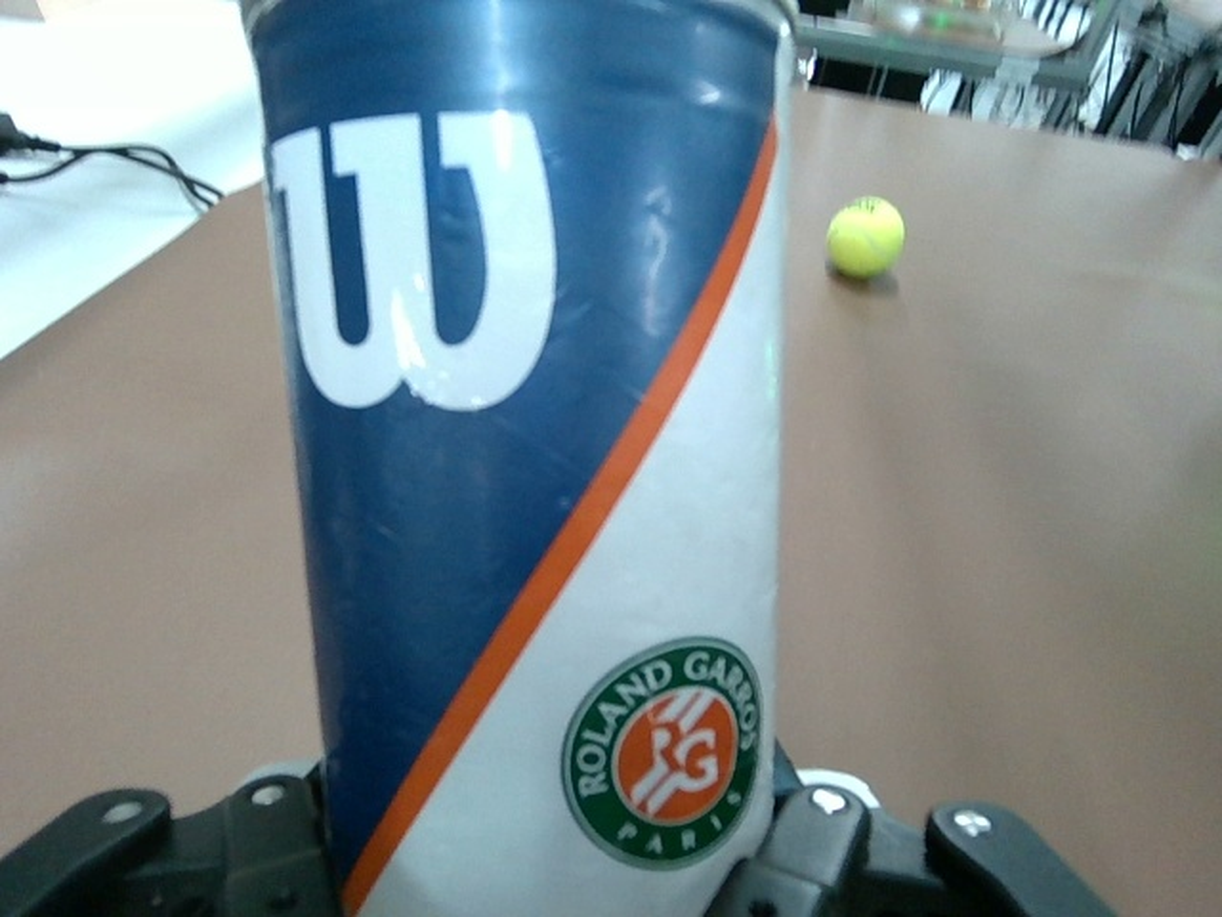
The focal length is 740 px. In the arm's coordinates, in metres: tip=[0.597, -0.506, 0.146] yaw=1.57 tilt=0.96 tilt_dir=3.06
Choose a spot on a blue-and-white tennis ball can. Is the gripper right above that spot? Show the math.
Blue-and-white tennis ball can: at (526, 461)
Going straight down, the gripper lands at: (570, 746)
Gap right in the image ≈ -0.009 m
Gap up in the image ≈ -0.026 m (as if seen from straight overhead; perspective puts the point's pixel above the landing spot)
Image right, in the arm's axes = (cos(yaw), sin(yaw)) = (cos(1.57), sin(1.57)) = (0.001, 1.000)
Image up, in the arm's axes = (-sin(yaw), cos(yaw)) = (-1.000, 0.001)
Move = gap right × image right + gap up × image up = -0.009 × (0.001, 1.000) + (-0.026) × (-1.000, 0.001) = (0.026, -0.009) m
Target = tip + move = (0.597, -0.506) + (0.026, -0.009) = (0.623, -0.515) m
Distance to move = √(0.026² + (-0.009)²) = 0.028 m
Lined up (within 0.02 m)? 0.028 ≥ 0.02, so no
